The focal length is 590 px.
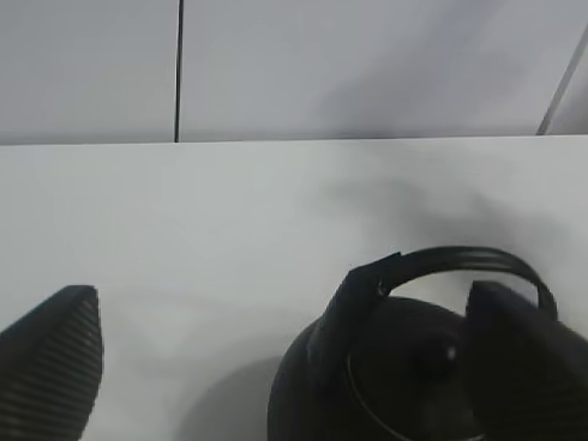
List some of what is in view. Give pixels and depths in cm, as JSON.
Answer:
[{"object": "kettle", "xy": [377, 414], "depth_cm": 24.9}]

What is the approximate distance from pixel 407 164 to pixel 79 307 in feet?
1.649

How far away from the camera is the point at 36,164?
504 mm

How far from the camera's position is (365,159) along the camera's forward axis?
0.579 metres

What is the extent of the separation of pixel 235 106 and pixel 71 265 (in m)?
0.218

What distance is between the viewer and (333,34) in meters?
0.526

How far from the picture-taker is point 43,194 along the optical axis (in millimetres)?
476

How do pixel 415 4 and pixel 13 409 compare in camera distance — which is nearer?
pixel 13 409

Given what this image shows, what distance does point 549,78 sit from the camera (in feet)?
2.083

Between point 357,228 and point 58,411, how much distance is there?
0.406 m

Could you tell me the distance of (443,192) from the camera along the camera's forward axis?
55.4cm

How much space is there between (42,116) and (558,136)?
0.539 metres

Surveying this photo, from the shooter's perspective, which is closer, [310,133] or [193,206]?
[193,206]

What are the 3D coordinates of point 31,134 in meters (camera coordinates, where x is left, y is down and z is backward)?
(0.234, -0.077, -0.521)

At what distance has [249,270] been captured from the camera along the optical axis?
443 mm

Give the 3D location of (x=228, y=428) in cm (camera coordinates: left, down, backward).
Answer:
(3.7, 11.7, -34.6)

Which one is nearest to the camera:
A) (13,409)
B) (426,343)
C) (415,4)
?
(13,409)

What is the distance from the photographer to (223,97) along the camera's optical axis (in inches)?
21.41
